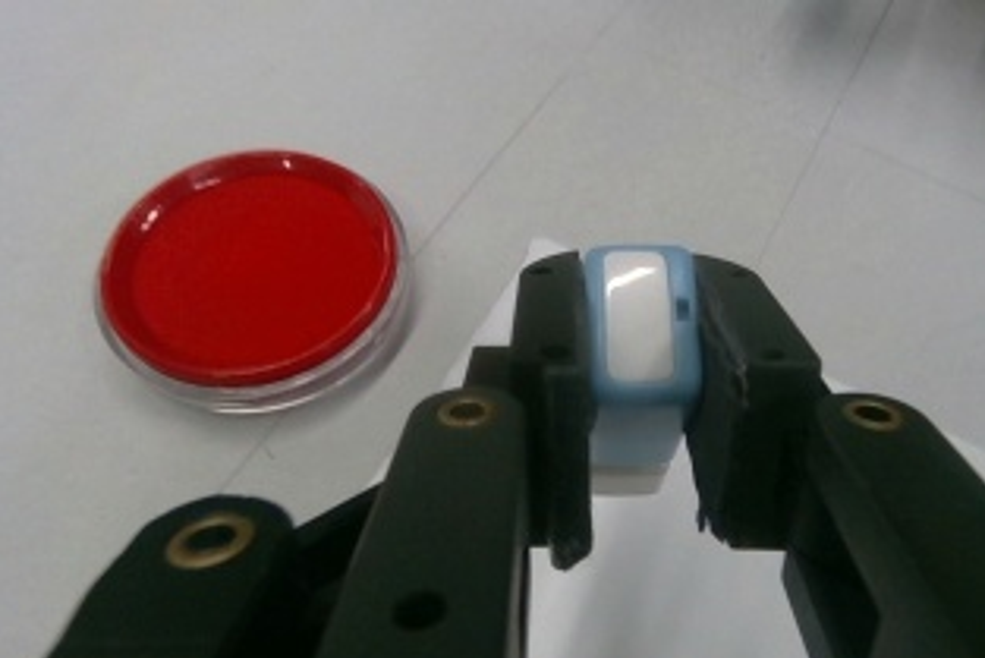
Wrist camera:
**Question:** Does the round red ink dish at (250, 300) measure over 100 millimeters across? Answer in JSON.
**Answer:** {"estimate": false}

**Question:** The small blue-rimmed white block at (637, 275) is fixed in place. Closer to the camera or farther from it: which way does the round red ink dish at (250, 300) have to go to reach it? Answer in JSON.
**Answer:** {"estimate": "closer"}

**Question:** Picture the camera frozen in place: which way must the round red ink dish at (250, 300) move to reach the horizontal centre of the image? Answer in JSON.
**Answer:** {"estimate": "right"}

**Question:** Taking the round red ink dish at (250, 300) as the reference point, is the small blue-rimmed white block at (637, 275) to the right or to the left in the picture? Answer in JSON.
**Answer:** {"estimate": "right"}

